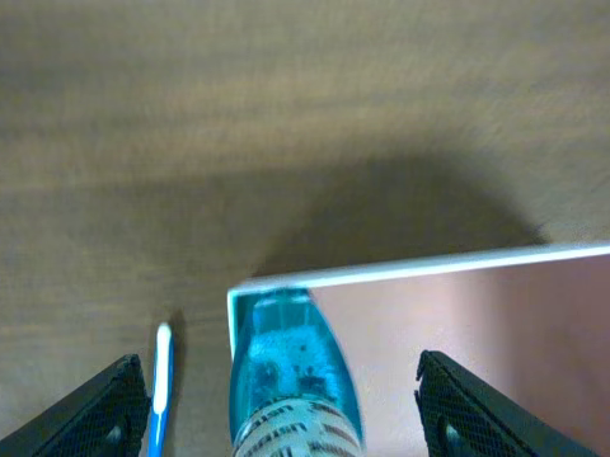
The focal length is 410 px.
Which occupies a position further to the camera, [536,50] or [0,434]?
[536,50]

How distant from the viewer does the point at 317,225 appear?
0.257 meters

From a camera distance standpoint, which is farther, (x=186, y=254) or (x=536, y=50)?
(x=536, y=50)

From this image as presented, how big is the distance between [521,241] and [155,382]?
238 millimetres

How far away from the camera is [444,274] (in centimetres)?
25.9

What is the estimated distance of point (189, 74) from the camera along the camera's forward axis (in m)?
0.263

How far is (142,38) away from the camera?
0.866ft

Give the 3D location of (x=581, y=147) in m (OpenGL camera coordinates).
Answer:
(0.177, 0.052, -0.270)

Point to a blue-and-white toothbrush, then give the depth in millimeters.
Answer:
[162, 382], 236 millimeters

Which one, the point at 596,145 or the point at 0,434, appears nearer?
the point at 0,434

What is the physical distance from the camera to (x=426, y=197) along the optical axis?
10.28 inches

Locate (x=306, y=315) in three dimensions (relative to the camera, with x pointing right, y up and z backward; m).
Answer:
(0.000, -0.028, -0.132)

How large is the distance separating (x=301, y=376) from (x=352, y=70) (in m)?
0.212

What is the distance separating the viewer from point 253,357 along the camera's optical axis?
120mm

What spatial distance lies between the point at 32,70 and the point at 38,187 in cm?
7.8

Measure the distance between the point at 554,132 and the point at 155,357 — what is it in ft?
0.944

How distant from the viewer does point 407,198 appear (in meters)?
0.261

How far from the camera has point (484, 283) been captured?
0.849 feet
